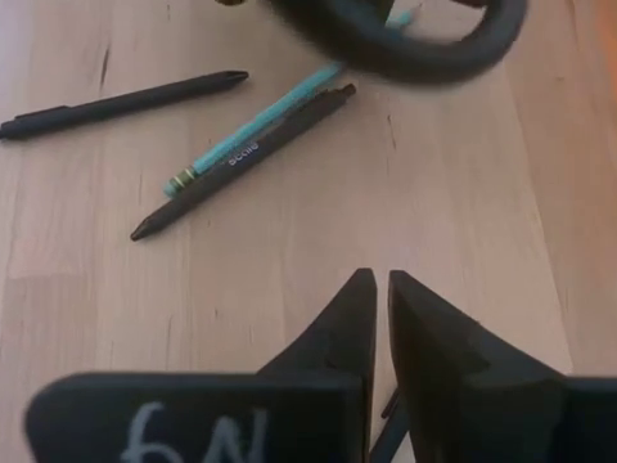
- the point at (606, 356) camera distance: 19.9 centimeters.
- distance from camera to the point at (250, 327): 21.0 centimeters.
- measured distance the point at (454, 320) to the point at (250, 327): 14.9 centimeters.
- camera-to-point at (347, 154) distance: 23.3 centimeters.
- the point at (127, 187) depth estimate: 23.3 centimeters.
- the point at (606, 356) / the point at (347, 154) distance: 17.0 centimeters.
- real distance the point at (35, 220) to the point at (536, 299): 26.7 centimeters.
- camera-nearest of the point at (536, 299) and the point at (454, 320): The point at (454, 320).
